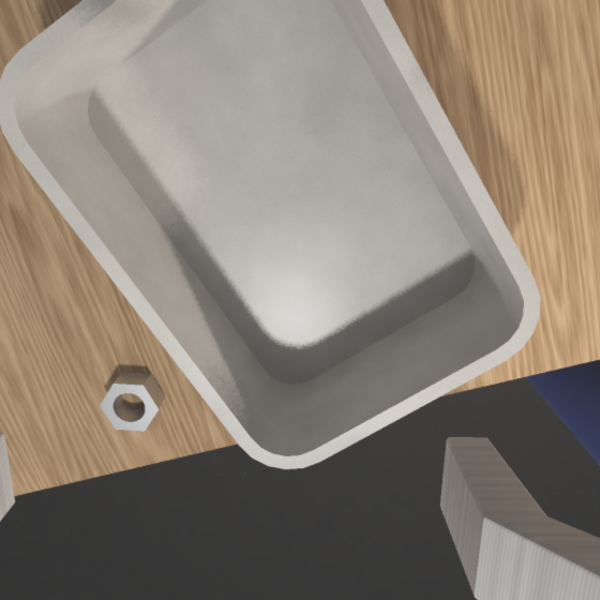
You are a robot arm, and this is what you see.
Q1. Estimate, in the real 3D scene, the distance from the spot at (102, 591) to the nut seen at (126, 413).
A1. 1179 mm

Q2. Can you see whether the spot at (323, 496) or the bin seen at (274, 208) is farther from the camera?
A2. The spot at (323, 496)

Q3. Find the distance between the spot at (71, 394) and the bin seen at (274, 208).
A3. 182 mm

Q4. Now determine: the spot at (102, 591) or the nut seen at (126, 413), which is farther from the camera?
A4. The spot at (102, 591)

